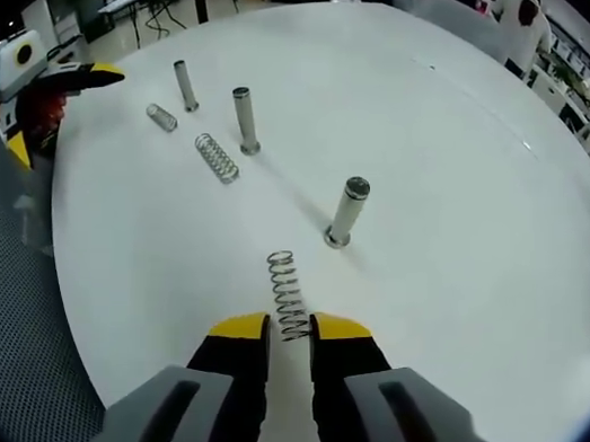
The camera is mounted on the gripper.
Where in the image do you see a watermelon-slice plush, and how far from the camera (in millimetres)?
I can't spot any watermelon-slice plush.
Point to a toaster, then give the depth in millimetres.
I can't spot any toaster.
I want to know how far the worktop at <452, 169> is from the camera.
It's 194 mm away.
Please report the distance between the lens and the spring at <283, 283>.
I'd estimate 141 mm.
